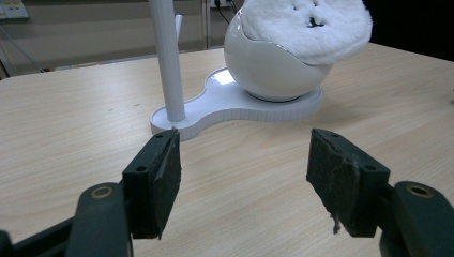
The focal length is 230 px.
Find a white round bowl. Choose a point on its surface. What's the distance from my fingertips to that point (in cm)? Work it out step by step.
Where the fingertips would meet: at (246, 143), depth ~ 11.4 cm
White round bowl: at (276, 77), depth ~ 24.9 cm
Ahead = object depth - fingertip depth = 24.9 - 11.4 = 13.5 cm
Right of the fingertips ~ 4.4 cm
Down from the fingertips ~ -6.2 cm
Straight-line distance = sqrt(ahead**2 + right**2 + down**2) = sqrt(13.5**2 + 4.4**2 + (-6.2)**2) = 15.5 cm
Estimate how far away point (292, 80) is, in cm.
25.0
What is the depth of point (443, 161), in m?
0.223
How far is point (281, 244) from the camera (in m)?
0.152
